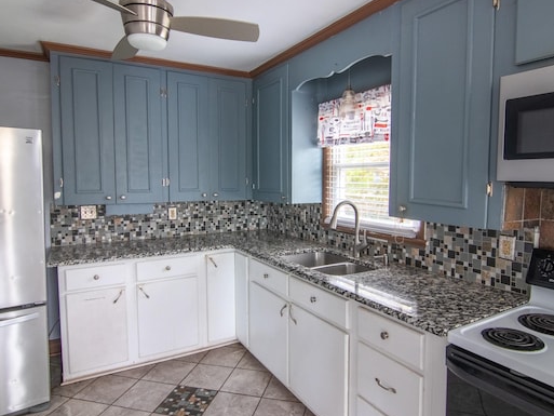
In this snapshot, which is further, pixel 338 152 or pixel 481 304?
pixel 338 152

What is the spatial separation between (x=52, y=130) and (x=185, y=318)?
5.67ft

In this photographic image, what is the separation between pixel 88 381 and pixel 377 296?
84.0 inches

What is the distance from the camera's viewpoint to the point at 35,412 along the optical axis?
7.58 ft

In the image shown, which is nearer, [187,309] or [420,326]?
[420,326]

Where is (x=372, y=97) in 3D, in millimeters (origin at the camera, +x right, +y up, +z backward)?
(610, 706, -2362)

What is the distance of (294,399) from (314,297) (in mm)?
796

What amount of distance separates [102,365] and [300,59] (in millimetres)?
2574

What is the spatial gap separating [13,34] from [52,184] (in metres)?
1.11

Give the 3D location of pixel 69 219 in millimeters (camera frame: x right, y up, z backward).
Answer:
(-1659, -94, -3026)

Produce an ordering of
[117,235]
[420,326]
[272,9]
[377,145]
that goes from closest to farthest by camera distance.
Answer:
[420,326]
[272,9]
[377,145]
[117,235]

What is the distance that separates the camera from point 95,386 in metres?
2.55

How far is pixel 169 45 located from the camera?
8.82ft

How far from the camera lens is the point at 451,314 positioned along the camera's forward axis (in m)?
1.43

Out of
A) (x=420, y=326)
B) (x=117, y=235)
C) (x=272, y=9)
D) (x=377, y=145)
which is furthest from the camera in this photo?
(x=117, y=235)

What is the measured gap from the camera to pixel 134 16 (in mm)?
1665

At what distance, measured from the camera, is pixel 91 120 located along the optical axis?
2797 millimetres

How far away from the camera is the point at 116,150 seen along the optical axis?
2.90 metres

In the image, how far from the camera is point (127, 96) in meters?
2.91

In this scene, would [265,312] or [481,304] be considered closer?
[481,304]

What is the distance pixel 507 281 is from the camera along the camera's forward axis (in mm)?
1674

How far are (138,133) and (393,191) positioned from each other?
2054 millimetres

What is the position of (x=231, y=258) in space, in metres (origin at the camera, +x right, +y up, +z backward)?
(-0.36, -0.41, -3.03)
